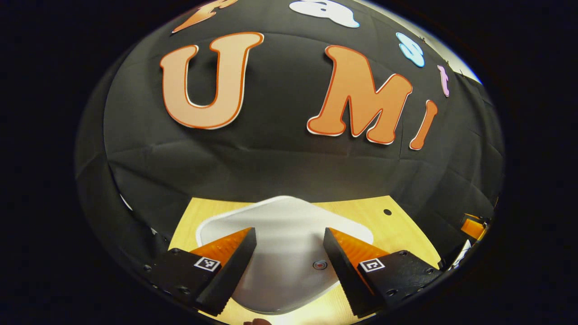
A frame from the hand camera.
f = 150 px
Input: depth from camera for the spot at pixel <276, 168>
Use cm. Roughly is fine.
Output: roughly 48 cm
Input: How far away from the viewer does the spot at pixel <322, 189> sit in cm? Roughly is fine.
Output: roughly 58 cm
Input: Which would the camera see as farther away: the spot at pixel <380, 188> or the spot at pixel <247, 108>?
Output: the spot at pixel <380, 188>
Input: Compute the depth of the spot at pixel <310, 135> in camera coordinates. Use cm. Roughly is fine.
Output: roughly 40 cm
